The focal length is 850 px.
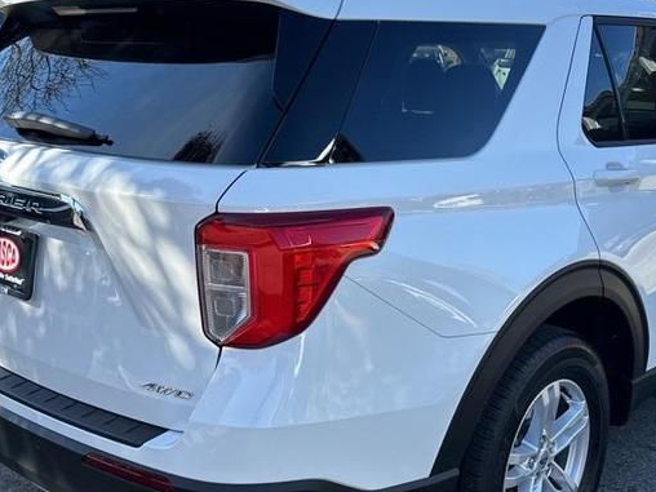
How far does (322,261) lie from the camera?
6.44ft

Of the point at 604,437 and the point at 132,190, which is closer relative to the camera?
the point at 132,190

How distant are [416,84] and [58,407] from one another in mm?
1291

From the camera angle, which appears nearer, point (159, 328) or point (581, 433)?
point (159, 328)

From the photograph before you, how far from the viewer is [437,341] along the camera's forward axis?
2155 mm

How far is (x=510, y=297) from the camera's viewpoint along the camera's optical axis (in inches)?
91.0

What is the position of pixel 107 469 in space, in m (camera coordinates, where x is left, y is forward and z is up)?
(0.54, 2.12, -0.55)

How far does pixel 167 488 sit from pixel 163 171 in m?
0.75

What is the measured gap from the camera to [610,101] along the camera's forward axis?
2.88 meters

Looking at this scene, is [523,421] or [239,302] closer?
[239,302]

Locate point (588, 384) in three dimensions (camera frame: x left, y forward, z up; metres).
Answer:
(-0.88, 2.80, -0.47)

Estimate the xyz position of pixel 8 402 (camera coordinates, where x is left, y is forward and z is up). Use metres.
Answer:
(0.89, 2.42, -0.44)

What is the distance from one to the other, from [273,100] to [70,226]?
614 millimetres

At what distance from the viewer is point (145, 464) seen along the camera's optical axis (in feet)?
6.72

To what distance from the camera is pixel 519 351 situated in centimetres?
247

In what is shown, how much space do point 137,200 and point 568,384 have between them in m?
1.54

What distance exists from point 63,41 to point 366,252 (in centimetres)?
128

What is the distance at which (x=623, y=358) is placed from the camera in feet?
9.89

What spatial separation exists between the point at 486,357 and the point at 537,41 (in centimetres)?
103

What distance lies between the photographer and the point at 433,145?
89.3 inches

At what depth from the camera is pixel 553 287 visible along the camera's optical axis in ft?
8.09

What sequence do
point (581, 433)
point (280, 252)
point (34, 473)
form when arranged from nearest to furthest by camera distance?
point (280, 252), point (34, 473), point (581, 433)

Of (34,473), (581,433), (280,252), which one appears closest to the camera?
(280,252)
